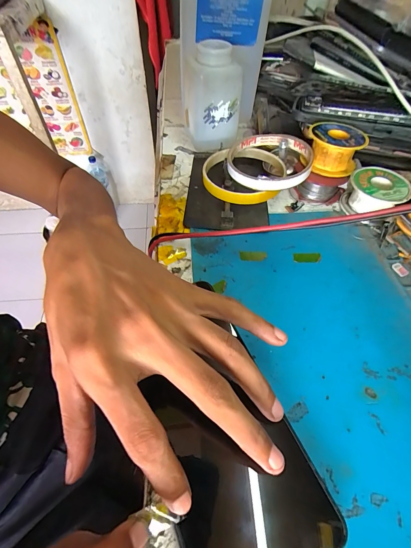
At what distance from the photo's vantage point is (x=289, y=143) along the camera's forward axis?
29.5cm

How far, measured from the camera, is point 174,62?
59.2cm

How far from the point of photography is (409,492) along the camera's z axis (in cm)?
14.9

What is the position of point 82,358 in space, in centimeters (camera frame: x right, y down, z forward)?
(-5.3, 3.6, 12.3)

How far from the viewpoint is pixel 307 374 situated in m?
0.184

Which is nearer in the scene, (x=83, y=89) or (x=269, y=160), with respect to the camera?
(x=269, y=160)

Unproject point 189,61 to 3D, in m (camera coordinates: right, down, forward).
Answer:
(-0.017, -0.219, 0.293)

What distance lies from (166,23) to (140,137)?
45.8 centimetres

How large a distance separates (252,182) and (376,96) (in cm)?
16.7

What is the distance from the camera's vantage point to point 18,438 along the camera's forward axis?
31.6 centimetres

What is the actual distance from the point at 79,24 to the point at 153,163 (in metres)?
0.569

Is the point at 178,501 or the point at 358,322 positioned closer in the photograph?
the point at 178,501

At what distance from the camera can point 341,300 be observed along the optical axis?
0.217 metres

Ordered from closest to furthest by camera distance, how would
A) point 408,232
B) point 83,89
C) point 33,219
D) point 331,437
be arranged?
point 331,437
point 408,232
point 83,89
point 33,219

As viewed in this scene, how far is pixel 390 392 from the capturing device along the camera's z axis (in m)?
0.179

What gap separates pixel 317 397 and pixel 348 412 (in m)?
0.019

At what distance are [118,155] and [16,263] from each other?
2.744ft

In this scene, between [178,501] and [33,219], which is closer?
[178,501]

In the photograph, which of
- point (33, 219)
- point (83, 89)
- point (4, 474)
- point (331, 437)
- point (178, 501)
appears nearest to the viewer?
point (178, 501)

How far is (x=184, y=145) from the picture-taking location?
0.343 metres

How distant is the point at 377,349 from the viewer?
0.643 feet

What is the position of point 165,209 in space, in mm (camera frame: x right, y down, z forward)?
(-39, -63, 278)

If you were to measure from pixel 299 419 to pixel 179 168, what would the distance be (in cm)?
26.7
